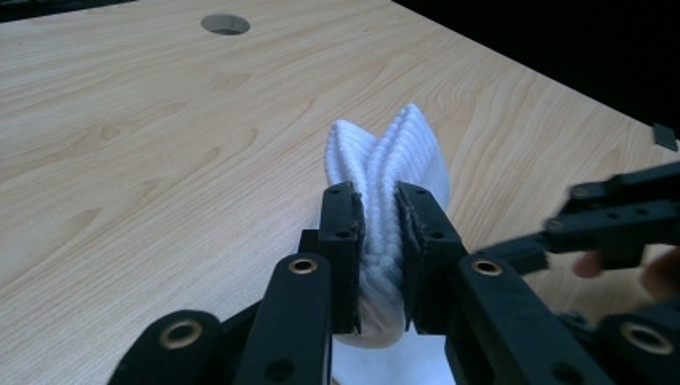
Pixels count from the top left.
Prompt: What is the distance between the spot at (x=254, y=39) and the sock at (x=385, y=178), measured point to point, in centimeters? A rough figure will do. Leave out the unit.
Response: 32

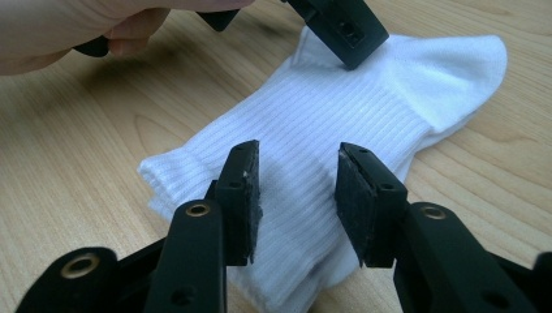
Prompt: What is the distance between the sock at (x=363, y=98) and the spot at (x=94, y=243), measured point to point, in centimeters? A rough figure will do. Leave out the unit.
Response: 13

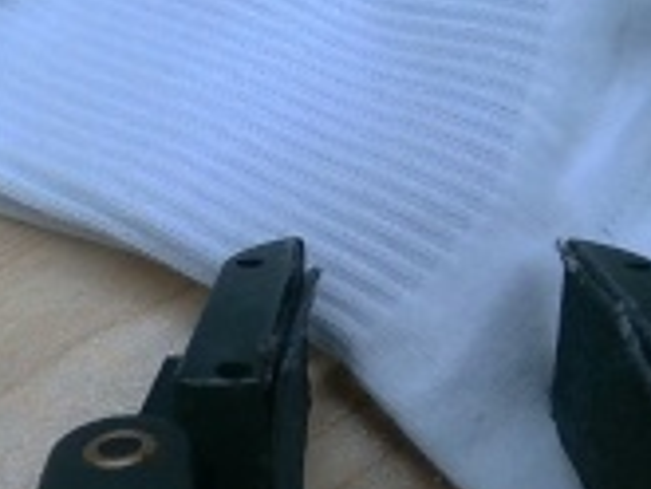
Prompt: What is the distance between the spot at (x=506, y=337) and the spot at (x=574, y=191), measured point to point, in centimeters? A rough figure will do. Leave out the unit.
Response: 2

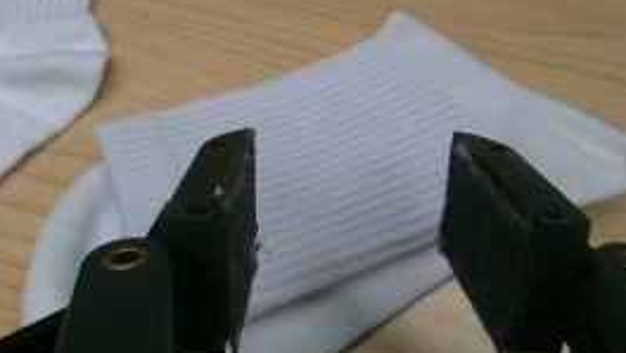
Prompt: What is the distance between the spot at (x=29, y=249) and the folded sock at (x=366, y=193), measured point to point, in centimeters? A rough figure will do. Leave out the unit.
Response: 10

